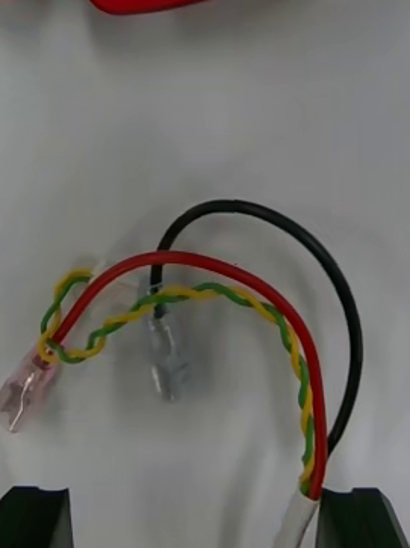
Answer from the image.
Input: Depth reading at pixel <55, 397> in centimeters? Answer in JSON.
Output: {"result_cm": 11.6}
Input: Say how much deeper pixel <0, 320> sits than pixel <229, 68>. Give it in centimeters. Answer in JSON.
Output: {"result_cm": 2.1}
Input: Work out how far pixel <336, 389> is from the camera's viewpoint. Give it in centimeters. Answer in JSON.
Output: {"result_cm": 11.1}
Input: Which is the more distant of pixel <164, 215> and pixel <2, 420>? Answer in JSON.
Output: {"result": "pixel <2, 420>"}
